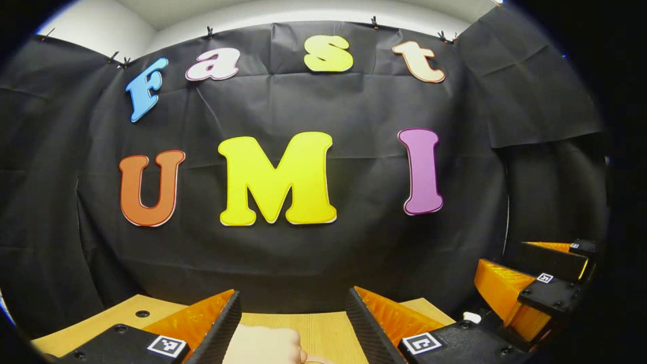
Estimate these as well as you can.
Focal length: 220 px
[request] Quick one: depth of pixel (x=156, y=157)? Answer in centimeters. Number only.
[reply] 55.8
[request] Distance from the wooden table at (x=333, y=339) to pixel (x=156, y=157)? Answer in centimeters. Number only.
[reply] 82.4
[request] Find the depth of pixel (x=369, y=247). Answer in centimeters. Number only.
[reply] 58.1
